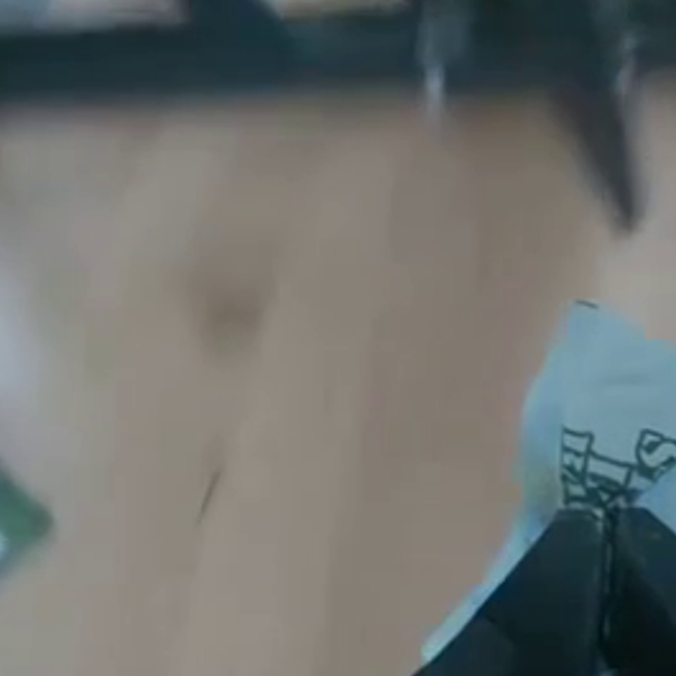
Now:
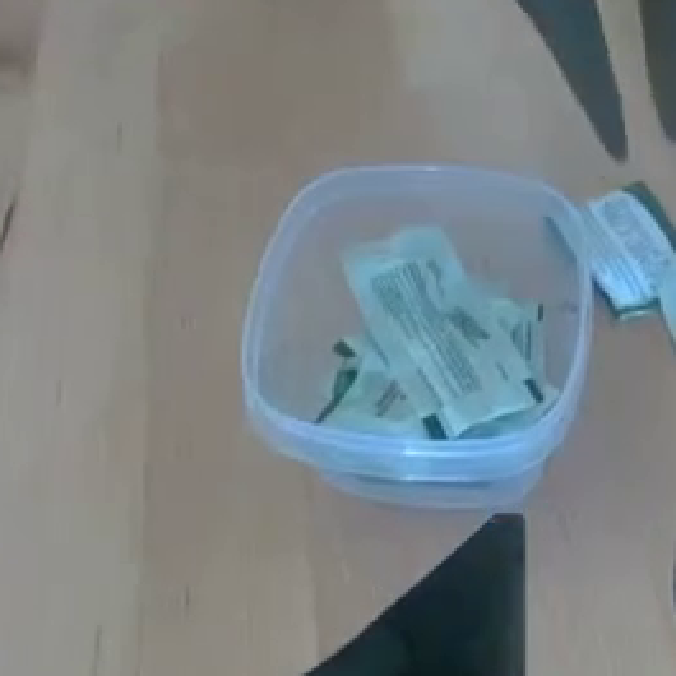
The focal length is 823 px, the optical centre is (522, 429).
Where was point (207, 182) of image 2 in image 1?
[409, 466]
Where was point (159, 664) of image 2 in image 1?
out of view
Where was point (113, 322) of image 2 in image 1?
[299, 612]
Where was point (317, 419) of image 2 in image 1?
out of view
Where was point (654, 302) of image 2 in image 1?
out of view
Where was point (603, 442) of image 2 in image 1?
out of view
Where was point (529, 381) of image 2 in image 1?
out of view
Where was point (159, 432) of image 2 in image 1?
out of view
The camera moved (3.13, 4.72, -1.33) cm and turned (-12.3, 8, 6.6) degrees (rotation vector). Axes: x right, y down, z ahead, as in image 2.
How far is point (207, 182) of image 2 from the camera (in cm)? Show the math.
Match in image 1: (409, 466)
Lens distortion: small
With the camera's turn undone = (409, 466) rotated by (12.3, -8, -6.6) degrees = (281, 307)
Shift in y = 307 - 182 = 125 px
Pixels from centre = 307 - 429 = -122 px
Depth = (focal length * move down - pixels from centre * move ahead) / shift = (823 * 4.72 - (-122) * (-1.33)) / 125 = (3884.56 - 162.26) / 125 = 3722.3 / 125 = 29.8 cm
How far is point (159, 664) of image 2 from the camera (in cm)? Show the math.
Match in image 1: out of view, so can't triangulate
Estimated depth ≈ 21.7 cm
